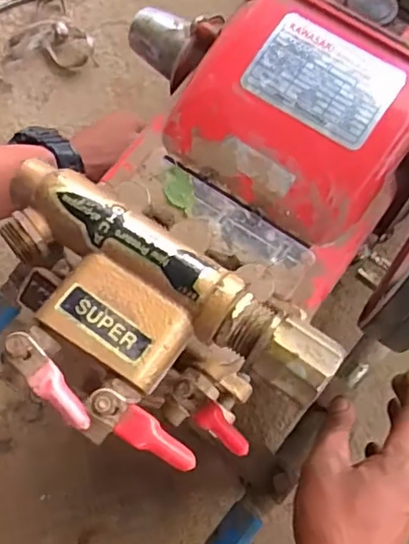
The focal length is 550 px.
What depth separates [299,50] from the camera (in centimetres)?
34.1

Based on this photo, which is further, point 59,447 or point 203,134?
point 59,447

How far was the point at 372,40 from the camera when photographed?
1.124 feet

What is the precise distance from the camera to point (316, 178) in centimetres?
32.4

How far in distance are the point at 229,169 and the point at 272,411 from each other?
0.260m

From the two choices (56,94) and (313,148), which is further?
(56,94)

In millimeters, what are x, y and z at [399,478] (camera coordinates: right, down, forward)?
(117, 124, 320)

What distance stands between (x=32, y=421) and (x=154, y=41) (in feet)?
1.110

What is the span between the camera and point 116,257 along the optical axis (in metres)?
0.243

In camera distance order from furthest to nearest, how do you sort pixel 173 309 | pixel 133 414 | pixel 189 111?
pixel 189 111 > pixel 173 309 > pixel 133 414

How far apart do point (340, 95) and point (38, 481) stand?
15.75 inches

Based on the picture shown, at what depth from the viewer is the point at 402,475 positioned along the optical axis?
1.054 ft

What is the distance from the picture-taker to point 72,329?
230 mm

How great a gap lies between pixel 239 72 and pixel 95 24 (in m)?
0.407

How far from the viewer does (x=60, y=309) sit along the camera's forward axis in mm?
234

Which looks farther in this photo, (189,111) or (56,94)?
(56,94)

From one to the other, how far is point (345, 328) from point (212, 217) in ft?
0.892

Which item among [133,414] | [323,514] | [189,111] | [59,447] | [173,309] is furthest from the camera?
[59,447]

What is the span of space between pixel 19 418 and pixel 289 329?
363mm

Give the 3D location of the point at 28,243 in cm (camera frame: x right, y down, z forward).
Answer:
(-7.9, -1.2, 25.2)

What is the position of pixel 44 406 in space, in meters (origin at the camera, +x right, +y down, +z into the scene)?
(-0.151, 0.128, 0.509)

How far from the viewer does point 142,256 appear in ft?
0.789

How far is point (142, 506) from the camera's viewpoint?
1.570 feet
